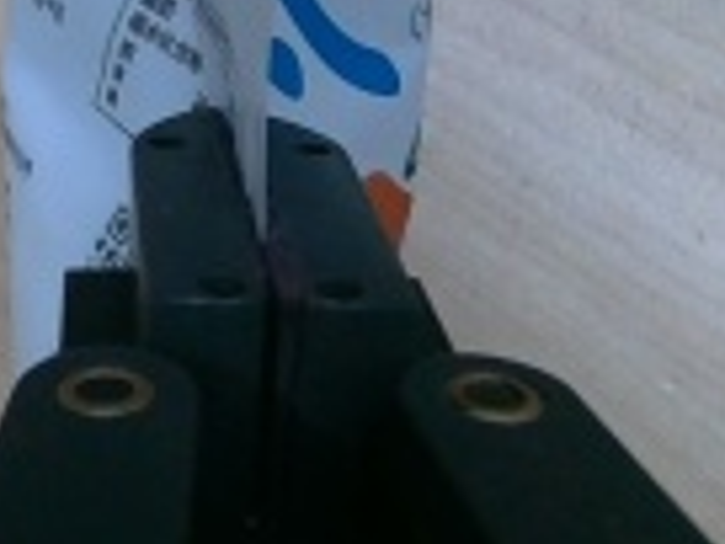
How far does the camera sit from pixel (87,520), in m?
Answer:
About 0.061 m from the camera.
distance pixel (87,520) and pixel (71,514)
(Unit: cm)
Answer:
Somewhere around 0.1 cm.
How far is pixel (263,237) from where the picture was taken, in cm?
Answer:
Depth: 9.3 cm.
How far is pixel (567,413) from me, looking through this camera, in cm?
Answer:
It's about 7.6 cm away.
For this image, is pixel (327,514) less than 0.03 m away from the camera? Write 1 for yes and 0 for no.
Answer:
0
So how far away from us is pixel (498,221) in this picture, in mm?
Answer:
It's about 222 mm away.
